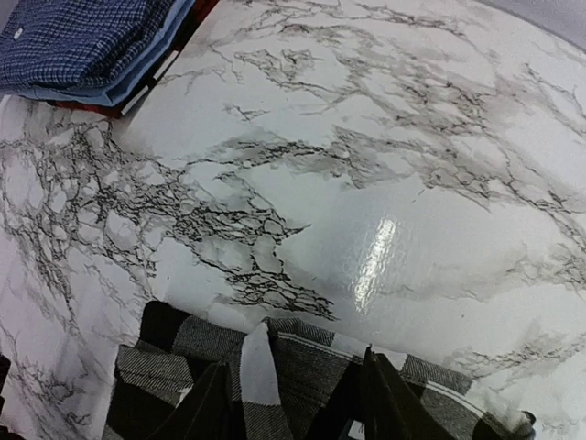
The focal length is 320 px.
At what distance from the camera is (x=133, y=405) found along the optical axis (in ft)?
0.448

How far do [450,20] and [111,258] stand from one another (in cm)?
35.0

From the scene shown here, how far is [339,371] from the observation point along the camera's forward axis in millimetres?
136

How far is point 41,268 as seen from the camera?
22.5 centimetres

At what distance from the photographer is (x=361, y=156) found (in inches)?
7.85

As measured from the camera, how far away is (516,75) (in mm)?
195

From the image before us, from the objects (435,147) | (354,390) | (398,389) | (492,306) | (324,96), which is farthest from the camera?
(324,96)

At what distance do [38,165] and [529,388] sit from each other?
46.4 centimetres

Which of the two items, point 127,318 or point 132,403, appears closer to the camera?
point 132,403

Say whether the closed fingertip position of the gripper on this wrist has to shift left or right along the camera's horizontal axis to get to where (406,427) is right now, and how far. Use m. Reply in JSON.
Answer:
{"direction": "right", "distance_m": 0.026}

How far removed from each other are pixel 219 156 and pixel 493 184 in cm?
19.1

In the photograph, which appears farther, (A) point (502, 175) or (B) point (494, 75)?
(B) point (494, 75)

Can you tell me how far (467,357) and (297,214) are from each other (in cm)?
13.9

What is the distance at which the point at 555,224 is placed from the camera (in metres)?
0.162

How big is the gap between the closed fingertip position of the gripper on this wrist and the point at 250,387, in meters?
0.046

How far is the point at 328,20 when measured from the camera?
23.9cm

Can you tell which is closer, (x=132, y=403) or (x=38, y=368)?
(x=132, y=403)

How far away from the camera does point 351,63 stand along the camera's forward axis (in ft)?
0.726

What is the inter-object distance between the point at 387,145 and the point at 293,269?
10.2cm

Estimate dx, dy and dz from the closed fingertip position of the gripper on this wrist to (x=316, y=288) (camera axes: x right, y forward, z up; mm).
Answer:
(17, 89, 10)

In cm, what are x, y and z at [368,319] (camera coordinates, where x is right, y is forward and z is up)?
(4.8, 17.2, -5.9)

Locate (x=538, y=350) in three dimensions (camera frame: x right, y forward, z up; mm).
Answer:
(162, 144, -85)

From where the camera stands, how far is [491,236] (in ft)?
0.558

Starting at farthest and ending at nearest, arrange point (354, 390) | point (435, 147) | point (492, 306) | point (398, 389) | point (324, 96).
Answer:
point (324, 96)
point (435, 147)
point (492, 306)
point (354, 390)
point (398, 389)

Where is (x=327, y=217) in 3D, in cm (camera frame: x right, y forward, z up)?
(2.6, 19.3, 0.0)

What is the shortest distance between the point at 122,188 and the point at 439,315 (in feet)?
0.795

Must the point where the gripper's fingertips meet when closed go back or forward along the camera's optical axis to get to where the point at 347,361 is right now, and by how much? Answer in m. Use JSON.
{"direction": "forward", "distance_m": 0.046}
